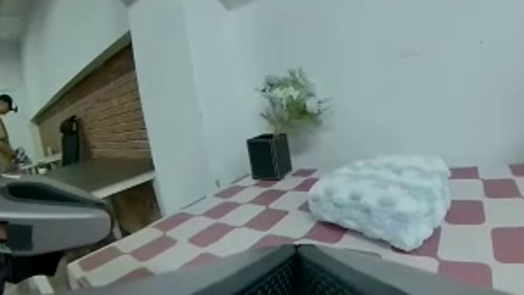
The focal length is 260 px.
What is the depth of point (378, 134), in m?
0.72
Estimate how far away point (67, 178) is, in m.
1.35
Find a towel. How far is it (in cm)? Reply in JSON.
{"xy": [385, 195], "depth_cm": 35.0}
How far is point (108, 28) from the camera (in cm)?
129.3
